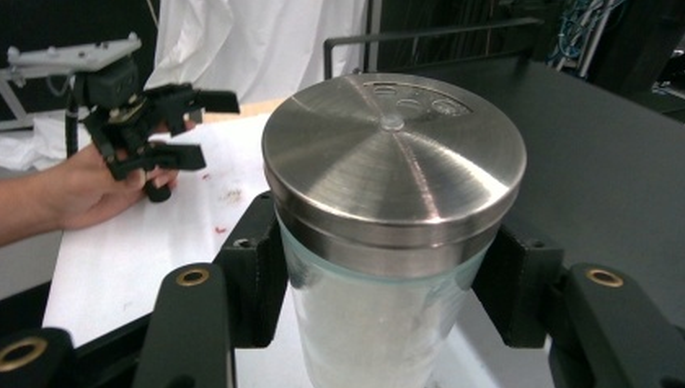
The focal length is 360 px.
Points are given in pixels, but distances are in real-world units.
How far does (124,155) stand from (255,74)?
5.107ft

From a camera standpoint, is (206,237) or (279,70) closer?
(206,237)

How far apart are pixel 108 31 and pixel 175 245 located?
167.3cm

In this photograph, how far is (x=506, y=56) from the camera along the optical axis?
0.346 meters

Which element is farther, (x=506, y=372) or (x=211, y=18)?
(x=211, y=18)

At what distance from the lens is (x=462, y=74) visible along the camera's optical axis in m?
0.310

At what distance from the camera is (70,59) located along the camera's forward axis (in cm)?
28.2

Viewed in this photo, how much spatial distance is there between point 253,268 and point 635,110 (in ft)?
1.032

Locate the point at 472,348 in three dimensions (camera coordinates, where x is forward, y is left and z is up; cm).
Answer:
(27.1, -10.0, -11.9)

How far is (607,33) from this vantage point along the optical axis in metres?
1.970

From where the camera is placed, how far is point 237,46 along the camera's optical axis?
5.394 ft

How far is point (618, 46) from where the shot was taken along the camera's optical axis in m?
1.927

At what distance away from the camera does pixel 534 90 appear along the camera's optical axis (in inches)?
11.53

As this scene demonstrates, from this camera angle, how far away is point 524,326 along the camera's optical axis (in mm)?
72

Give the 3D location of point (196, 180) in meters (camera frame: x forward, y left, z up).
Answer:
(0.423, 0.175, 0.017)

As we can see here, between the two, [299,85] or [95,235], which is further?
[299,85]

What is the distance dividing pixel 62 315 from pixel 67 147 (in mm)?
155
